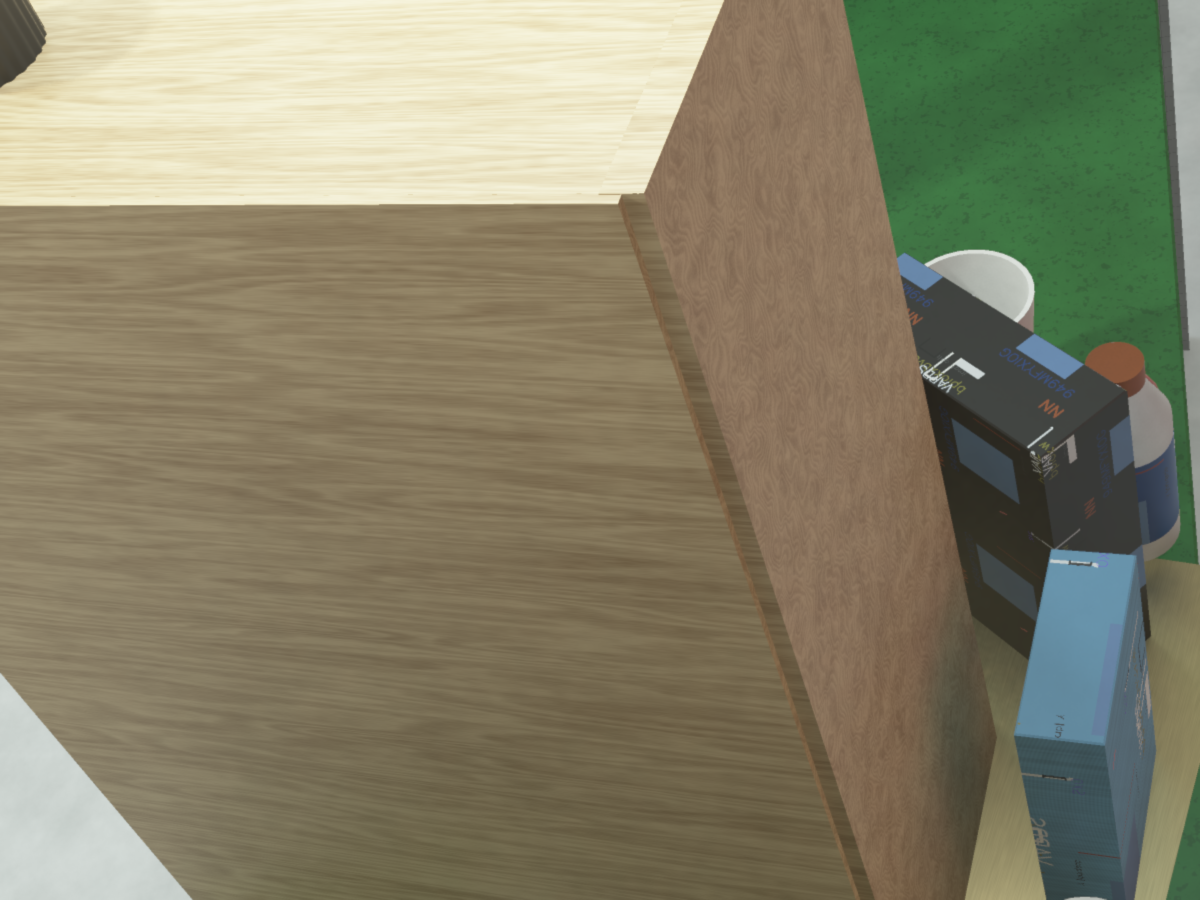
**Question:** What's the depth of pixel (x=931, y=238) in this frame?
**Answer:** Roughly 1.285 m.

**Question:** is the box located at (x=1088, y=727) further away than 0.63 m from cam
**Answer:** Yep.

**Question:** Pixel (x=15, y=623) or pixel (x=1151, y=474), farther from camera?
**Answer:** Pixel (x=1151, y=474).

